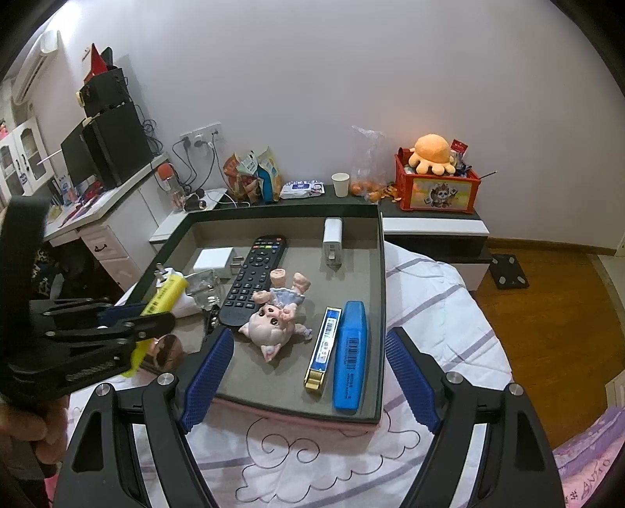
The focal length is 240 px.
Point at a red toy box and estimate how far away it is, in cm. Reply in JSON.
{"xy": [438, 188], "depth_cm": 78.1}
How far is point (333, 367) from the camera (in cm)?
20.5
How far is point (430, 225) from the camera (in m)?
0.799
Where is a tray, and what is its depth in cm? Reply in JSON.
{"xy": [382, 297], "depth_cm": 19.3}
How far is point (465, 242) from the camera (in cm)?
80.5
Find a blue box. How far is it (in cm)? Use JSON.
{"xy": [324, 348], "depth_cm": 19.9}
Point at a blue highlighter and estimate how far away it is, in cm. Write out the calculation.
Location: (350, 360)
Edge pixels: (335, 355), (366, 358)
Size in the image = √((366 - 335)² + (358 - 355)²) = 31 px
Actual size ≈ 2.7 cm
Distance = focal length × actual size / size in the image = 240 × 2.7 / 31 = 20.9 cm
